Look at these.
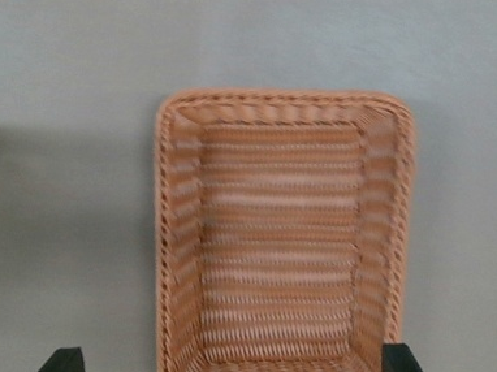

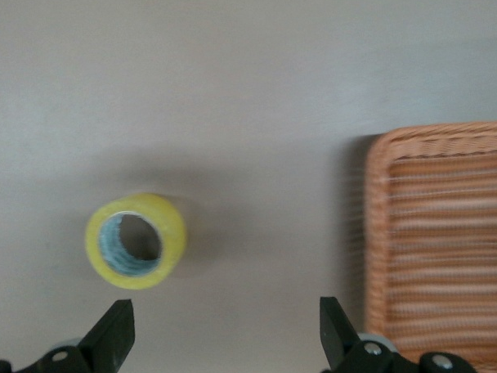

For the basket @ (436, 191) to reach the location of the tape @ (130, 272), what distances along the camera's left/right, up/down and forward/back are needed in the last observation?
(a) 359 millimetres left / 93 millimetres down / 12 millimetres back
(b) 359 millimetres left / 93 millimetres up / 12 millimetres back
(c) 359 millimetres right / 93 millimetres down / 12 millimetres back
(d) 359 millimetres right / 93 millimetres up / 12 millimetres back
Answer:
(a) 359 millimetres left / 93 millimetres down / 12 millimetres back
